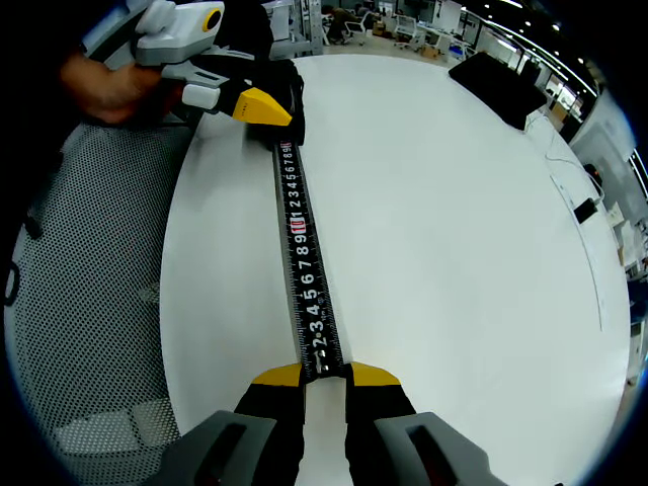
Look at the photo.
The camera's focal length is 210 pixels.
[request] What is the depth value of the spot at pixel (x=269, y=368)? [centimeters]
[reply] About 12.7 centimeters
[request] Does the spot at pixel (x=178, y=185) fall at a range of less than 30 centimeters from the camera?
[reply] Yes
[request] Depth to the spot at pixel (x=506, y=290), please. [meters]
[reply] About 0.140 meters
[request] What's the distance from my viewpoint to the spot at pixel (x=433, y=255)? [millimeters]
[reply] About 153 millimeters
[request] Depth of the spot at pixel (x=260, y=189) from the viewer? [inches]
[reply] About 7.0 inches
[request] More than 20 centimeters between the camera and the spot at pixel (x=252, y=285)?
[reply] No
